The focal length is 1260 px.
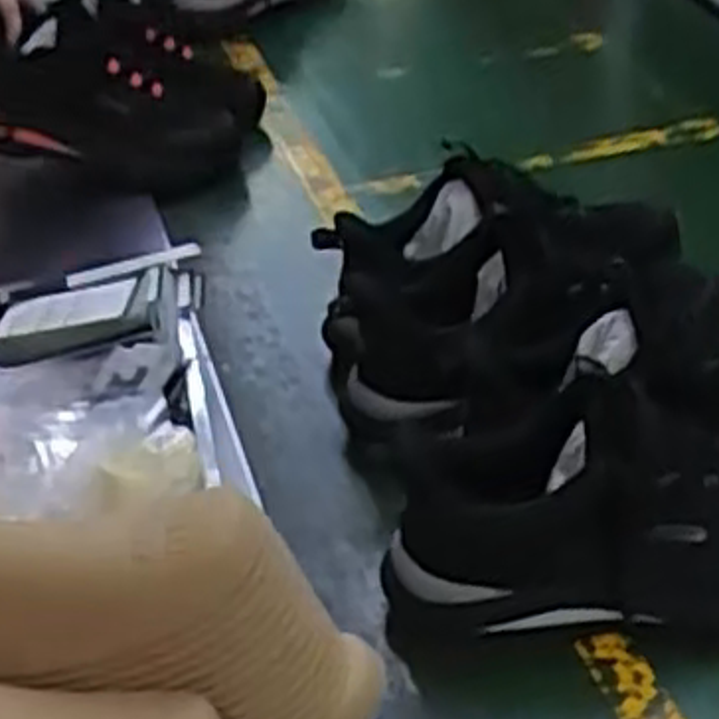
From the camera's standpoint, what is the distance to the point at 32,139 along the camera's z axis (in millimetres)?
1399

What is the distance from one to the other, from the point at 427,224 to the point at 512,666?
1.249ft

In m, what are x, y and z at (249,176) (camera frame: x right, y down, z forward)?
(-0.117, -0.196, 1.399)

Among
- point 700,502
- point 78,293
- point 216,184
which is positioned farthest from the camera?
point 216,184

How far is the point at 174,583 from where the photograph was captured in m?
0.579

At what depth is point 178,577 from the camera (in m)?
0.578

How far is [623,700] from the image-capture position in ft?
2.337

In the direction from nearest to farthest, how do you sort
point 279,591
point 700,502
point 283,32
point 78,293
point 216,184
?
point 279,591
point 700,502
point 78,293
point 216,184
point 283,32

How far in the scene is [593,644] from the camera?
0.743 meters

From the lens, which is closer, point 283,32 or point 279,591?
point 279,591

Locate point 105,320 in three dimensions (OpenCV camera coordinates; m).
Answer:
(-0.185, -0.027, 0.947)

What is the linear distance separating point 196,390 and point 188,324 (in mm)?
96

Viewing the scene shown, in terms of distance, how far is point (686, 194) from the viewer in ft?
4.161

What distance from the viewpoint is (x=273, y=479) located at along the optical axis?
97.8 centimetres

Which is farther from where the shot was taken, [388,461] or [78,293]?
[78,293]

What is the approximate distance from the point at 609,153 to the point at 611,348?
502 millimetres

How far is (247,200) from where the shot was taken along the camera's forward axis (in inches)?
51.95

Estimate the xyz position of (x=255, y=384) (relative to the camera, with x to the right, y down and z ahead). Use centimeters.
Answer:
(-8.4, 2.1, 103.7)

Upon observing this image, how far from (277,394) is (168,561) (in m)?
0.434

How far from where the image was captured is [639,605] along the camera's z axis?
2.421 ft

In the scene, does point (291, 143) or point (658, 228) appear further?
point (291, 143)

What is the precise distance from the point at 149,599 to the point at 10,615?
73 mm

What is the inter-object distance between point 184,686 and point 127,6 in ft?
6.669
